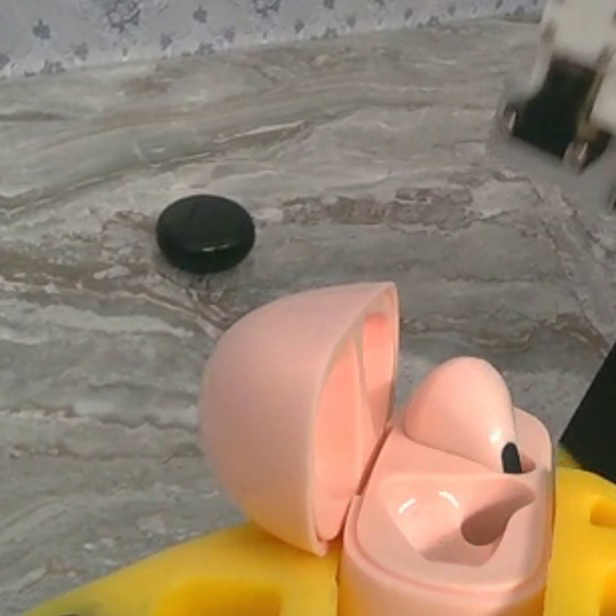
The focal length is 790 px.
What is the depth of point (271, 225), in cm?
43.8
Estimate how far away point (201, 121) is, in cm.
51.0
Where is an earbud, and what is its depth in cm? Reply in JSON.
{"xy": [458, 414], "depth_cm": 8.8}
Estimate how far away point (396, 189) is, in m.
0.490
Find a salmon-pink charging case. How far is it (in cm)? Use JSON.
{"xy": [440, 518], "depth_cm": 7.8}
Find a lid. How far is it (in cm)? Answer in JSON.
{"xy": [297, 380], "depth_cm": 7.0}
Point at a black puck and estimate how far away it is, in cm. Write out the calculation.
Location: (203, 229)
Edge pixels: (157, 234), (253, 234)
Apparent size = 253 - 157 = 96 px
Physical size ≈ 4.7 cm
Distance = focal length · physical size / apparent size = 790 · 4.7 / 96 = 38.7 cm
